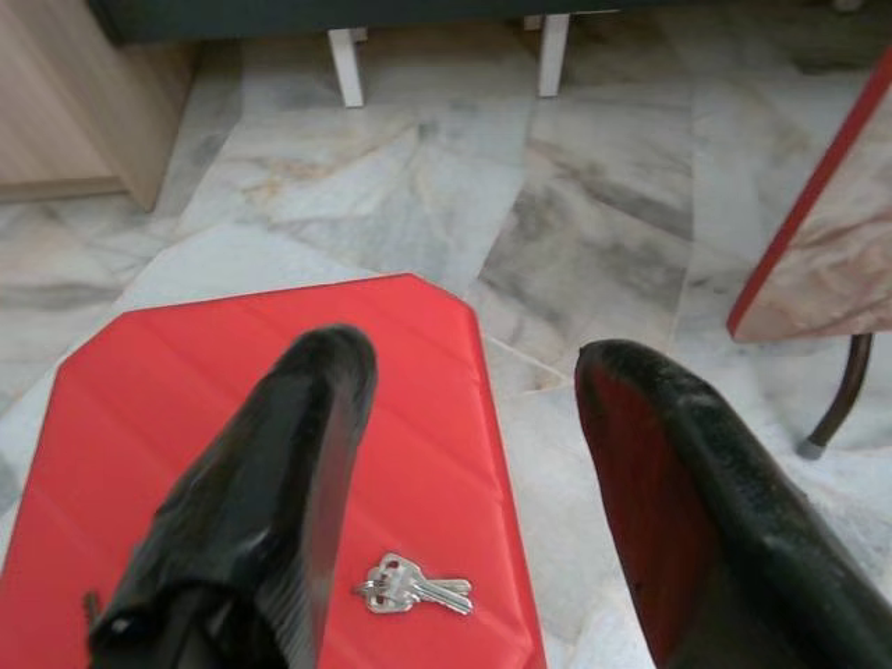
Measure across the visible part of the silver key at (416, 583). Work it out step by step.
True span ~ 5.1 cm
Opposite edges: (361, 582), (470, 584)
Span in pixels = sqrt((470 - 361)**2 + (584 - 582)**2) = 109 px
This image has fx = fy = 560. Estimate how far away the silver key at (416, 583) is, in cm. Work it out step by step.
Depth = focal length * true span / span in pixels = 560 * 5.1 / 109 = 26.2 cm
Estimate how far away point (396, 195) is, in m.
0.994
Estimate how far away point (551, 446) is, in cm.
73.8
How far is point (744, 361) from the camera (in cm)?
78.9
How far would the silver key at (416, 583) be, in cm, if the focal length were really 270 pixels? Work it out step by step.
Depth = focal length * true span / span in pixels = 270 * 5.1 / 109 = 12.6 cm
